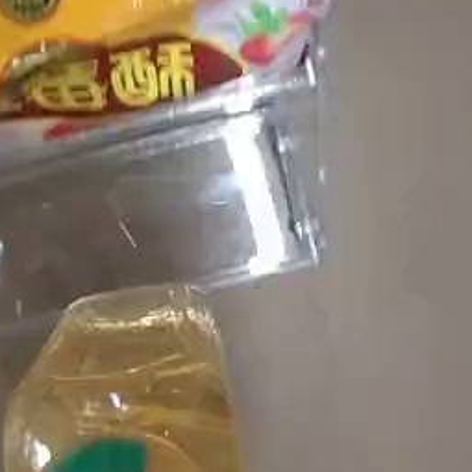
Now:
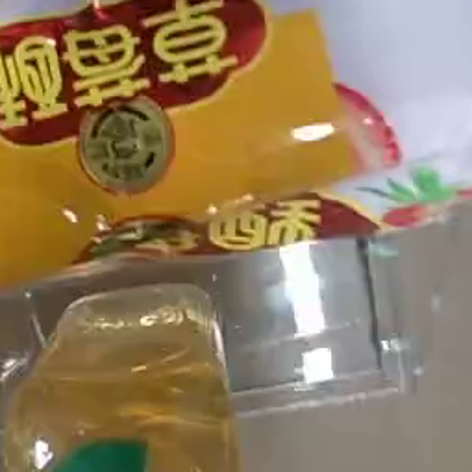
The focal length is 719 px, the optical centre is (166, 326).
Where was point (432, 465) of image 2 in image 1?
[349, 334]
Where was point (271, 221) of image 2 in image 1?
[158, 69]
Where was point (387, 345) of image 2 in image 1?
[301, 229]
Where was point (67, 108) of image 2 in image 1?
out of view
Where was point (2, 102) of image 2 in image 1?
out of view
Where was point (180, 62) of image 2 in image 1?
out of view
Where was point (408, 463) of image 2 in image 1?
[328, 334]
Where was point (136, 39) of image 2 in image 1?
out of view
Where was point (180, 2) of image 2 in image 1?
out of view
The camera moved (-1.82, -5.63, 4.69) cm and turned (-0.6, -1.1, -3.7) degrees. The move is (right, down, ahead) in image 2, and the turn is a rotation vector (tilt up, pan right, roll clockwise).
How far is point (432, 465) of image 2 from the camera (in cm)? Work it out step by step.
In image 1: (349, 334)
Lens distortion: small
With the camera's turn undone = (349, 334) rotated by (0.6, 1.1, 3.7) degrees = (363, 339)
Disparity in y = 339 - 465 = -126 px
Pixels from centre = 339 - 326 = 13 px
Depth = (focal length * move down - pixels from centre * move ahead) / disparity = (719 * (-5.63) - 13 * 4.69) / (-126) = (-4047.97 - 60.97) / (-126) = -4108.94 / (-126) = 32.6 cm
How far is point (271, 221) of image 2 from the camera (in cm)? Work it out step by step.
In image 1: (158, 69)
Lens distortion: small
With the camera's turn undone = (158, 69) rotated by (0.6, 1.1, 3.7) degrees = (189, 61)
Disparity in y = 61 - 221 = -160 px
Pixels from centre = 61 - 326 = -265 px
Depth = (focal length * move down - pixels from centre * move ahead) / disparity = (719 * (-5.63) - (-265) * 4.69) / (-160) = (-4047.97 - (-1242.85)) / (-160) = -2805.12 / (-160) = 17.5 cm
